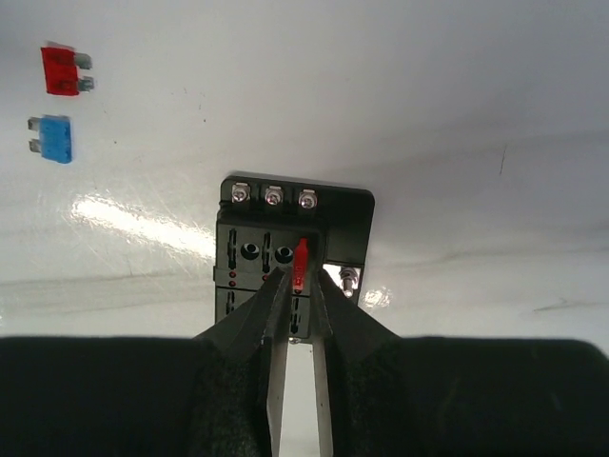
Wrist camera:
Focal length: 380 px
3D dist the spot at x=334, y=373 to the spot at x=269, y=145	12.3 centimeters
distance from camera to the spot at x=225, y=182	16.9 centimeters
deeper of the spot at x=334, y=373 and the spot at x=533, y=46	the spot at x=533, y=46
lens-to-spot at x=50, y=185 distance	18.0 centimeters
